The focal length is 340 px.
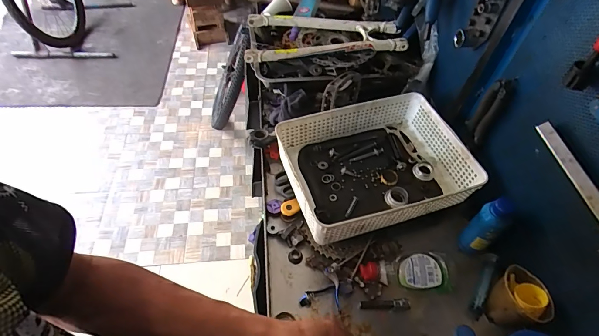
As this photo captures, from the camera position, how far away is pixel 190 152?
181.4 centimetres

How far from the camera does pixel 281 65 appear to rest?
0.790m

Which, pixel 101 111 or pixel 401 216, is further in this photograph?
pixel 101 111

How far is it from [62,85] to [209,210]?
4.214 feet

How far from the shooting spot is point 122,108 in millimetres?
1946

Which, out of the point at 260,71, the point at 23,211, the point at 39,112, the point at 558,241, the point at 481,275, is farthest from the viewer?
the point at 39,112

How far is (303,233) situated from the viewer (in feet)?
2.082

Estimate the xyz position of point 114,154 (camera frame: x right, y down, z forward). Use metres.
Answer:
(-0.973, -0.070, 1.774)

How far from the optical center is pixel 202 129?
1907 mm

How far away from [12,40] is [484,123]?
2.785 metres

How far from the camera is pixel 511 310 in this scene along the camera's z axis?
515mm

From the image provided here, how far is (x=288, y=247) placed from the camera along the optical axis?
0.640 meters

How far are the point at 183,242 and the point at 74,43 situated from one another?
1605mm

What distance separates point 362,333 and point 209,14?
2.255 m

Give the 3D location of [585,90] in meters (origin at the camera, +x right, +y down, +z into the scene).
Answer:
(0.362, -0.098, 0.427)

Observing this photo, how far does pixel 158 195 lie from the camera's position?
5.430ft

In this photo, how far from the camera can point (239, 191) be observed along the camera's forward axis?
1695 mm

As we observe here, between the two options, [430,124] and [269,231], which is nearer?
[269,231]

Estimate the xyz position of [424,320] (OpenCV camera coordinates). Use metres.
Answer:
(0.211, 0.257, 0.569)

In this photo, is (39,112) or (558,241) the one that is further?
(39,112)

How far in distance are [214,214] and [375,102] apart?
1.135 metres

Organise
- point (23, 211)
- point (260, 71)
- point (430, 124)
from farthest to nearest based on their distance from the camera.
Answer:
point (260, 71)
point (430, 124)
point (23, 211)

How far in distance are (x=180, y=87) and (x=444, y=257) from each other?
6.298 feet
